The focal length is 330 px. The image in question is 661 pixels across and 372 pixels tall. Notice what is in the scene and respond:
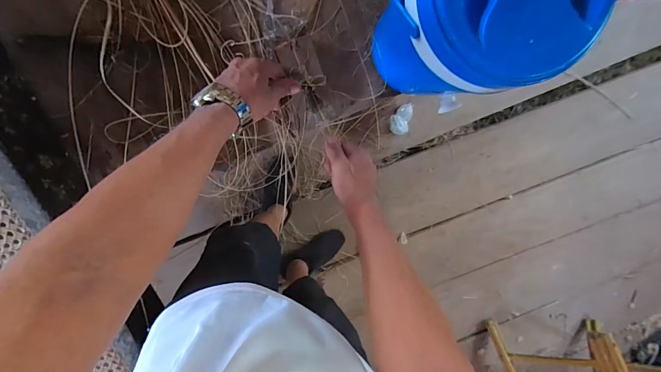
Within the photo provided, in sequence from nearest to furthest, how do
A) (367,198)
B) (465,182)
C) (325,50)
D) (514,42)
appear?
(514,42) < (367,198) < (325,50) < (465,182)

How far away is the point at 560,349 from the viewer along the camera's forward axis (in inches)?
57.85

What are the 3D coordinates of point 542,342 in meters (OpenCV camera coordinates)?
(0.932, 0.690, 1.452)

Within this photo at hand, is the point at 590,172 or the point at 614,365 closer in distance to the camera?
the point at 614,365

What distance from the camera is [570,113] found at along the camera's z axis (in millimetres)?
1281

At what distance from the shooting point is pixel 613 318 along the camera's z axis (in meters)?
1.459

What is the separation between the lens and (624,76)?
136.6cm

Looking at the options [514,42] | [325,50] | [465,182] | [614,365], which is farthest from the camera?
[465,182]

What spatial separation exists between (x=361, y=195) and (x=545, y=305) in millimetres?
1412

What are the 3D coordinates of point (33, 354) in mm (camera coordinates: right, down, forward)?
(-150, 85, 167)

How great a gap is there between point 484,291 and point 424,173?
0.585m

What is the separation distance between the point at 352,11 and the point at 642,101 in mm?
1426

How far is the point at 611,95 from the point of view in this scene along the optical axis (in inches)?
51.77

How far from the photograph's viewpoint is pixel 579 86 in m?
1.385

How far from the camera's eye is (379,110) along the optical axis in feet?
3.952

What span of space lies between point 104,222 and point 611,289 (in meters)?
1.879

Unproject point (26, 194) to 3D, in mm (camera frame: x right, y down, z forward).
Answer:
(-377, 11, 409)

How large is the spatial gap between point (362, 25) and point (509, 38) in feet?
0.932

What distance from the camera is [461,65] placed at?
298 mm

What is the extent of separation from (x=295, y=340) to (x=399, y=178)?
993mm

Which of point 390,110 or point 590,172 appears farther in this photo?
point 590,172

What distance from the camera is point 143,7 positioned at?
1.502 ft

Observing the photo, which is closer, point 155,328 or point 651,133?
point 155,328
